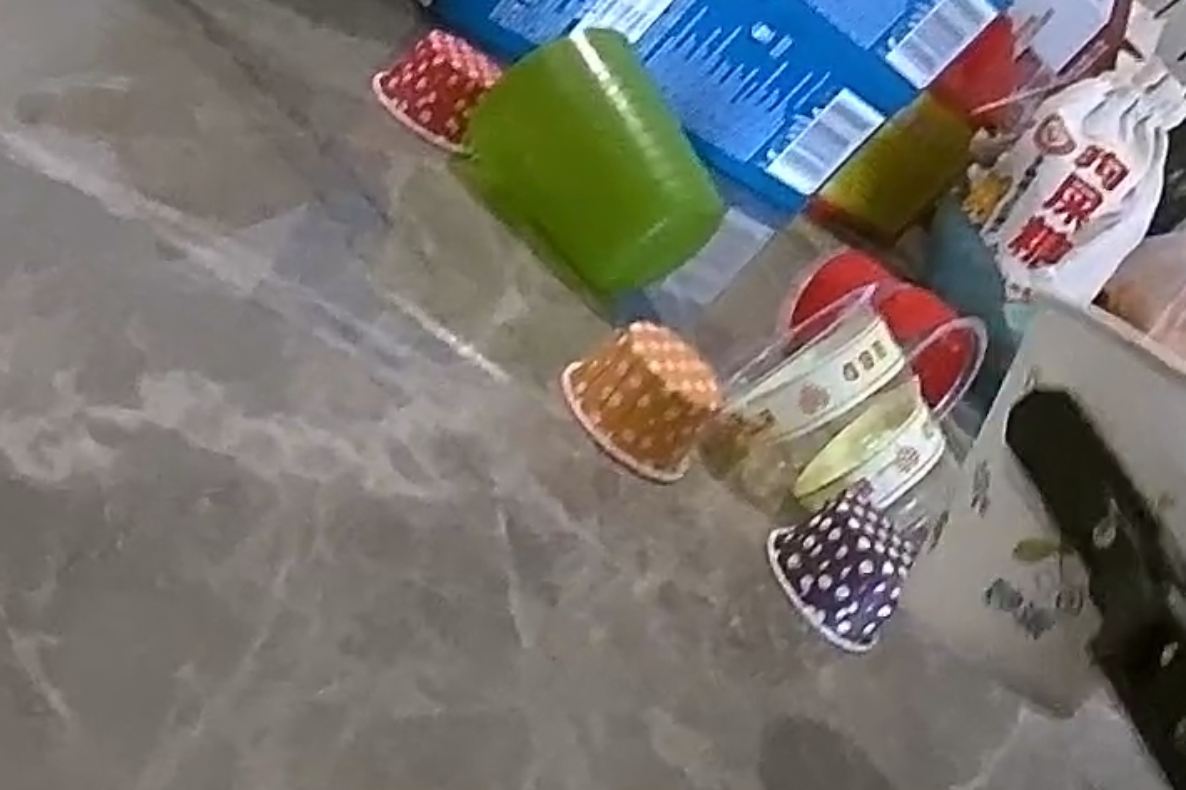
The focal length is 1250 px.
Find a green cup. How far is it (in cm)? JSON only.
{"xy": [578, 151], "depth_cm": 43.0}
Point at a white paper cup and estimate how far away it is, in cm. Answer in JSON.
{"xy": [996, 588], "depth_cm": 25.6}
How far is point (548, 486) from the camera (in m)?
0.34
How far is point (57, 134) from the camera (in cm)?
29.5
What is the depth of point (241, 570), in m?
0.24
